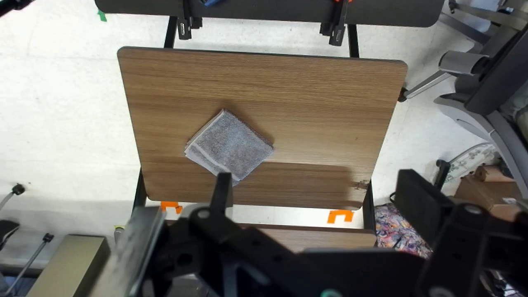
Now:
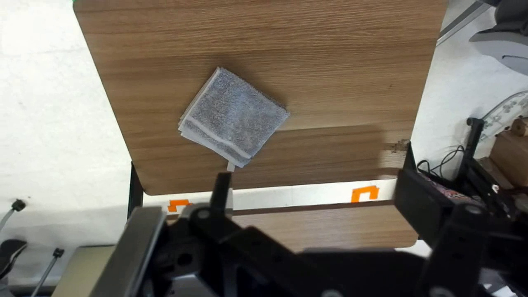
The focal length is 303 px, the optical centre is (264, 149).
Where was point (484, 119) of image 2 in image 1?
[451, 162]
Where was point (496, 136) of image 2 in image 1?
[461, 178]
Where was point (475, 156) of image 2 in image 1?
[442, 194]
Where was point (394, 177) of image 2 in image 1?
[357, 208]
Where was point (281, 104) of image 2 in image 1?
[269, 142]
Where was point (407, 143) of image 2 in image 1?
[367, 183]
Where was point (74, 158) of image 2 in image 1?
[78, 153]
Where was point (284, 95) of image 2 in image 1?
[272, 135]
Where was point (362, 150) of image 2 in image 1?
[331, 184]
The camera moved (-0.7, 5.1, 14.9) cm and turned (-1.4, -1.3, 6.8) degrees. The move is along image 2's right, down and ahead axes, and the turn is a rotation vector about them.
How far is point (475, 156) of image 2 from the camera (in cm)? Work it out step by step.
Same point in image 1: (442, 194)
Lens distortion: small
With the camera's turn undone = (442, 194) rotated by (1.4, 1.3, -6.8) degrees = (455, 165)
Disparity in x = 455 - 475 = -20 px
Pixels from centre = 455 - 264 = 191 px
Depth = (focal length * move right - pixels from centre * move ahead) / disparity = (303 * (-0.7) - 191 * 14.9) / (-20) = (-212.1 - 2845.9) / (-20) = -3058 / (-20) = 152.9 cm
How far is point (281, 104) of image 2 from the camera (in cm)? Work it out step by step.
Same point in image 1: (269, 142)
Lens distortion: small
With the camera's turn undone = (269, 142) rotated by (1.4, 1.3, -6.8) degrees = (275, 134)
Disparity in y = 134 - 104 = 30 px
Pixels from centre = 134 - 149 = -15 px
Depth = (focal length * move down - pixels from centre * move ahead) / disparity = (303 * 5.1 - (-15) * 14.9) / 30 = (1545.3 - (-223.5)) / 30 = 1768.8 / 30 = 59.0 cm
